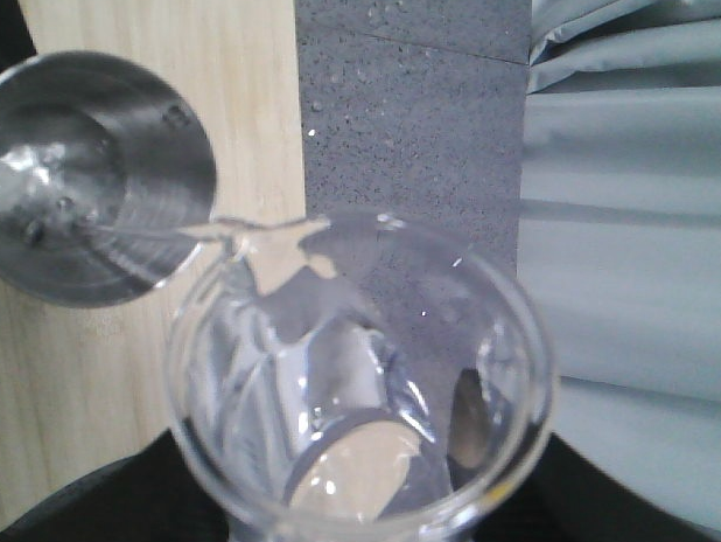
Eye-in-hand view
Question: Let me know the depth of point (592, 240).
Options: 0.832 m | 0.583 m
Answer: 0.583 m

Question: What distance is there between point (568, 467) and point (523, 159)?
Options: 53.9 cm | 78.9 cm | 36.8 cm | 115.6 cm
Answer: 53.9 cm

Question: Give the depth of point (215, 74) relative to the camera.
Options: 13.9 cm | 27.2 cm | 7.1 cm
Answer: 27.2 cm

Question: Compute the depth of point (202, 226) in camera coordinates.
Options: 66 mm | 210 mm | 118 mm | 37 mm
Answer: 118 mm

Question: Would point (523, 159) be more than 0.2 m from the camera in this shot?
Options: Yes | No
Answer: Yes

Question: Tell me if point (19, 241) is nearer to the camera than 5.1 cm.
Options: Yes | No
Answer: No

